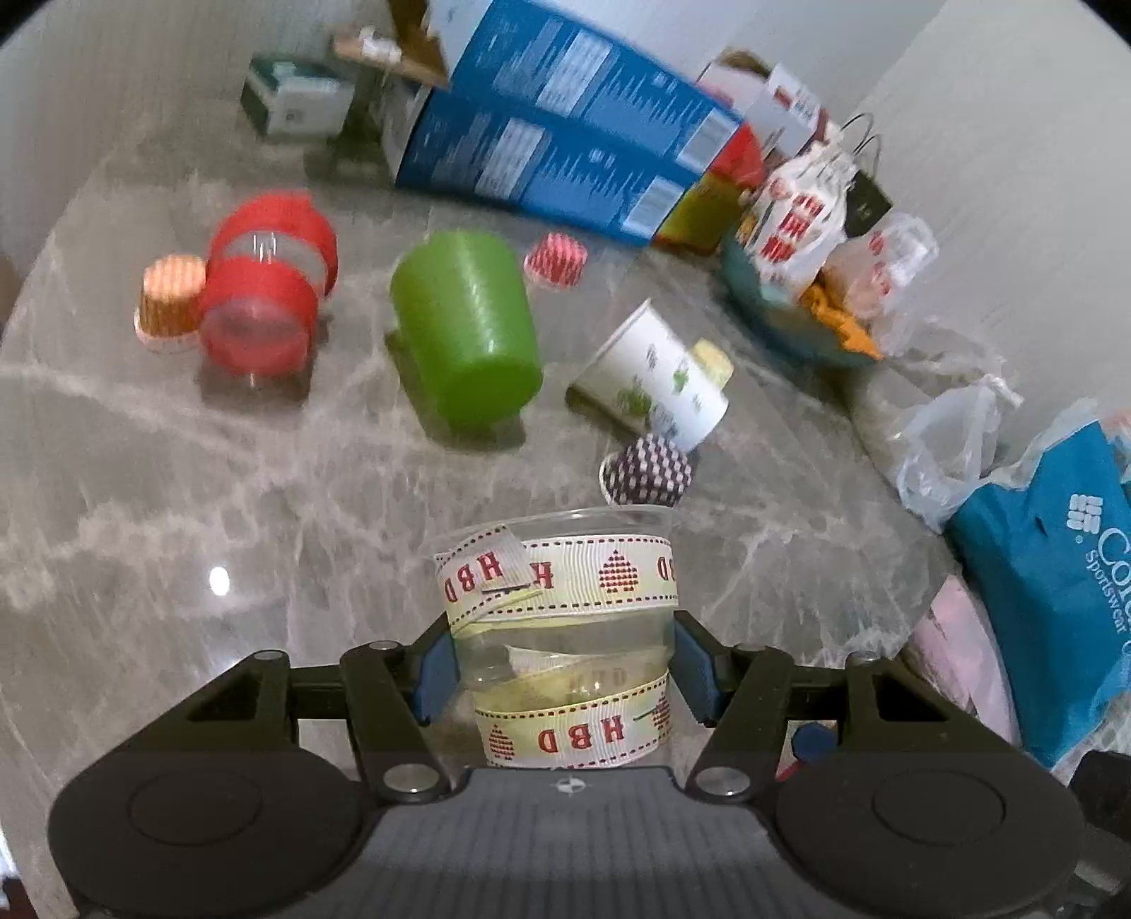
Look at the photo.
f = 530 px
**Which would be the incorrect pick if the instruction was 'take the one on the left in this view', the green plastic cup at [461, 305] or the white paper cup at [645, 377]?
A) the green plastic cup
B) the white paper cup**
B) the white paper cup

**Measuring horizontal pixel position from the image's left edge, is the green plastic cup at [461, 305] farther from that edge than the white paper cup at [645, 377]?
A) no
B) yes**
A) no

